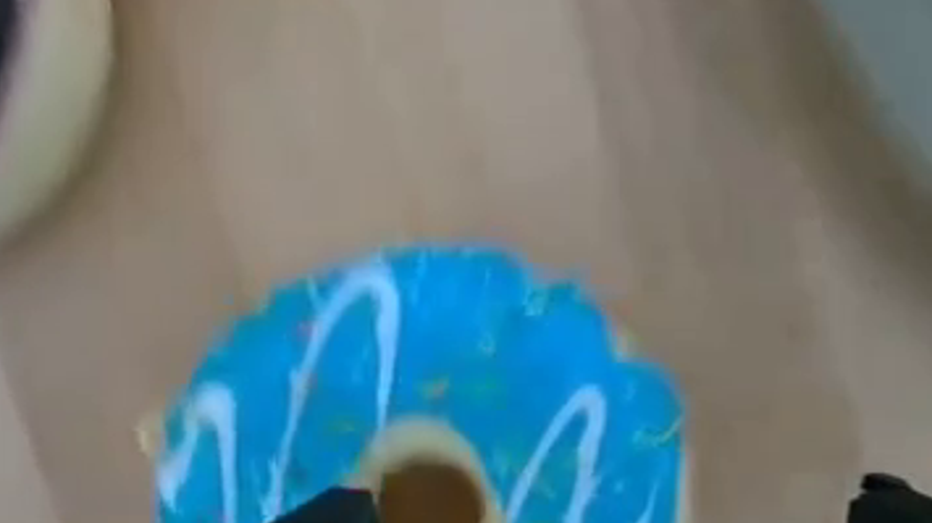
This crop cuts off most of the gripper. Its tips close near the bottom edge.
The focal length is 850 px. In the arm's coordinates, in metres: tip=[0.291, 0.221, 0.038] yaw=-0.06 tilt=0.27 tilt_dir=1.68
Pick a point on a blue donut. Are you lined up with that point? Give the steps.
Blue donut: pixel (418, 503)
Going straight down, the gripper lands at: (610, 486)
Error right in the image: about -0.027 m
Error up in the image: about -0.002 m
Image right, in the arm's axes = (cos(yaw), sin(yaw)) = (cos(-0.06), sin(-0.06)) = (0.998, -0.060)
Image up, in the arm's axes = (-sin(yaw), cos(yaw)) = (0.060, 0.998)
Move = error right * image right + error up * image up = -0.027 * (0.998, -0.060) + (-0.002) * (0.060, 0.998) = (-0.027, 0.000) m
New position = tip + move = (0.291, 0.221) + (-0.027, 0.000) = (0.264, 0.221) m
Length of the move = sqrt((-0.027)^2 + 0.000^2) = 0.027 m
Lined up (within 0.02 m)? 0.027 >= 0.02, so no
